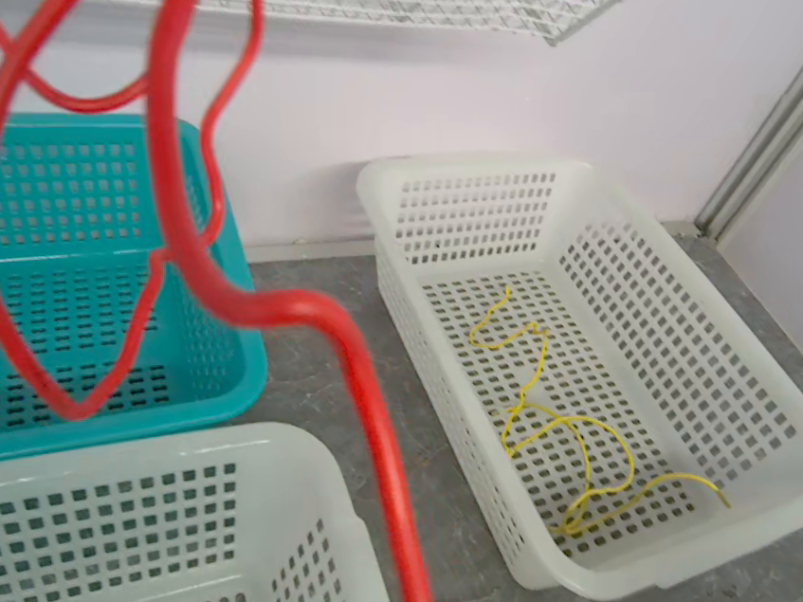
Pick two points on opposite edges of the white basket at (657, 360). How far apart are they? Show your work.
Physical size ≈ 35.3 cm
Opposite edges: (513, 156), (704, 569)
Apparent size = √((704 − 513)² + (569 − 156)²) = 455 px
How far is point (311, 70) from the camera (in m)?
0.506
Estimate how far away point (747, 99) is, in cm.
69.3
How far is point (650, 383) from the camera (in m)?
0.557
